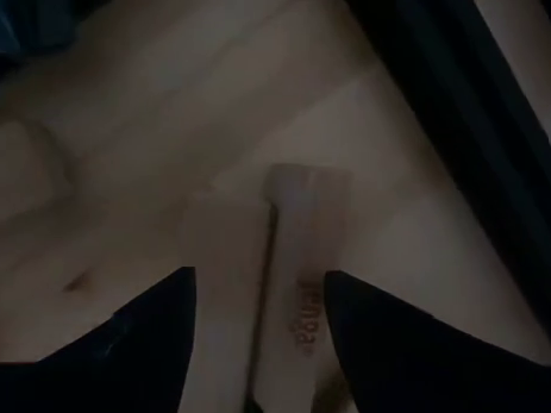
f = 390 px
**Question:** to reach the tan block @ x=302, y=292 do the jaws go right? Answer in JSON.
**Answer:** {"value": true}

